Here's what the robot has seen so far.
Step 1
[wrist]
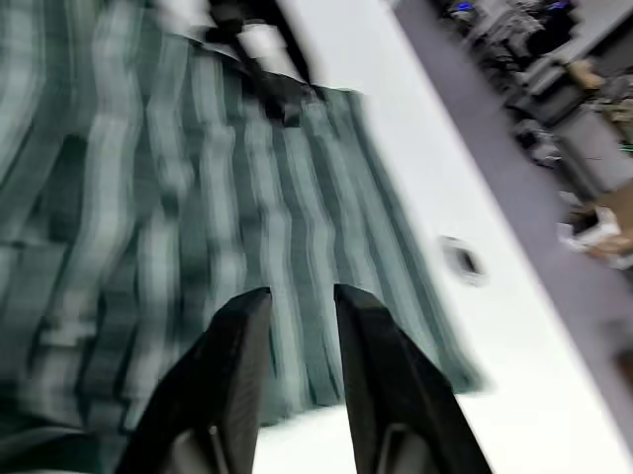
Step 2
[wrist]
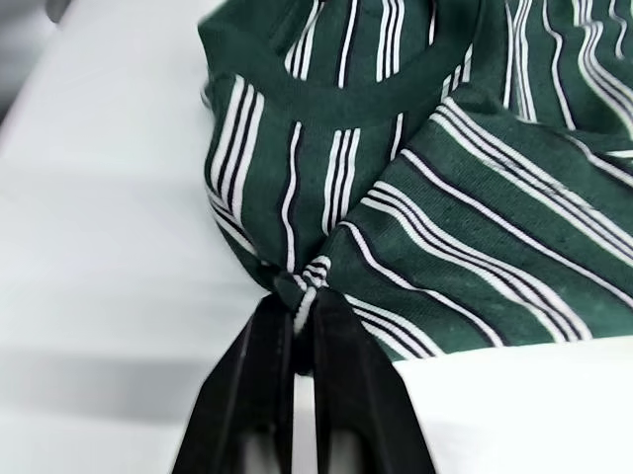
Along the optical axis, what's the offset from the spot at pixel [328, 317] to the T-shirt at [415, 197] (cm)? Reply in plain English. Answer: 4.2 cm farther.
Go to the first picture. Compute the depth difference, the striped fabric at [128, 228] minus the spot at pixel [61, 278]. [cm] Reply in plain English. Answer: Around 2.2 cm deeper.
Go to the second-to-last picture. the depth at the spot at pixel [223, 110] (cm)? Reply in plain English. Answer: It's roughly 24.5 cm from the lens.
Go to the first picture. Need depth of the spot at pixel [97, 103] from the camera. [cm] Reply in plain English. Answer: That's 19.4 cm.
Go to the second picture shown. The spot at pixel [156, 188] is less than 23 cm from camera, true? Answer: yes
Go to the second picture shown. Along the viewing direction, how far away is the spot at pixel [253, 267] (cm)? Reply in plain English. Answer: The camera is 10.9 cm from the spot at pixel [253, 267].
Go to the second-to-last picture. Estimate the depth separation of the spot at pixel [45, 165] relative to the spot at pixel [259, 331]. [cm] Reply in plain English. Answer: 8.1 cm more distance.
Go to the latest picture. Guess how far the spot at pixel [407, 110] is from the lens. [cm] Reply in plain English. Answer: I'd estimate 12.9 cm.
